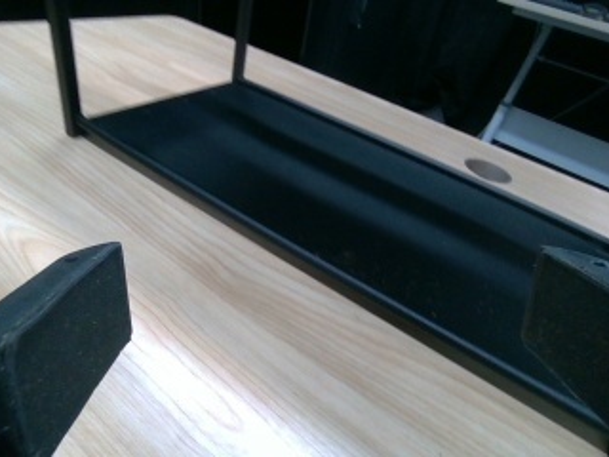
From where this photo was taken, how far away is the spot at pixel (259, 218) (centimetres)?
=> 31.8 centimetres
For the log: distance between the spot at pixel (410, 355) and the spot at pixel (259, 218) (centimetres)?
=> 14.6 centimetres
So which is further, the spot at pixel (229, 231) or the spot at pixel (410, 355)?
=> the spot at pixel (229, 231)
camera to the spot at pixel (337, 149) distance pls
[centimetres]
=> 44.3 centimetres
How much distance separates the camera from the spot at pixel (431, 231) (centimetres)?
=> 35.4 centimetres
